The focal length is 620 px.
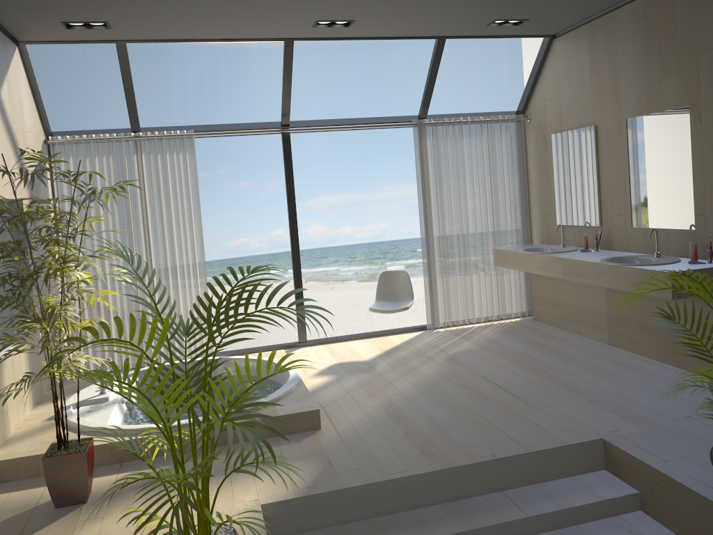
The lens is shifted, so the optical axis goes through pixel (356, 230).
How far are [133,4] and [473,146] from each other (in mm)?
3464

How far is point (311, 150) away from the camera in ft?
53.0

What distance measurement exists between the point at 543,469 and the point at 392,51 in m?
14.2

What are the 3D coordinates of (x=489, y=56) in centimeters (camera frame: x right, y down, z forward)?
(347, -452, 1605)

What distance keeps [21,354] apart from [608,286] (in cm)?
407

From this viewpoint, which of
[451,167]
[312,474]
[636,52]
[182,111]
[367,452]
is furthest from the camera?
[182,111]

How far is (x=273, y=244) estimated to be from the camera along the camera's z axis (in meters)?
16.1

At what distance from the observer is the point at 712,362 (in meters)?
2.66

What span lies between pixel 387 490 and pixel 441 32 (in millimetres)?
3823

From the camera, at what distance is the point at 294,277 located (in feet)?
19.3

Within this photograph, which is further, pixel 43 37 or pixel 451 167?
pixel 451 167

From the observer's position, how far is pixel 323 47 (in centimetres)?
1606

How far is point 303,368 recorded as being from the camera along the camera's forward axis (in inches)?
202

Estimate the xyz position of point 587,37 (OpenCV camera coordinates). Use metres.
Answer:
(1.98, -1.66, 5.29)

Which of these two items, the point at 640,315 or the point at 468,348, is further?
the point at 468,348

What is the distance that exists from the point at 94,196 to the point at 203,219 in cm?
1255

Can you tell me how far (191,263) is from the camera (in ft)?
18.3

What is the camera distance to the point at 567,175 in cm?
571

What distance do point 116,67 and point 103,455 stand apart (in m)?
13.0

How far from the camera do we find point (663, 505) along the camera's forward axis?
2.90 meters

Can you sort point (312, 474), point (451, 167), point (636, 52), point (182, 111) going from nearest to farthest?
point (312, 474) → point (636, 52) → point (451, 167) → point (182, 111)

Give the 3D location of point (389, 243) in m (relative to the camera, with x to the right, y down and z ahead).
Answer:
(0.88, 0.35, 16.43)

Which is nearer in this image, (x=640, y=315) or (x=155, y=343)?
(x=640, y=315)
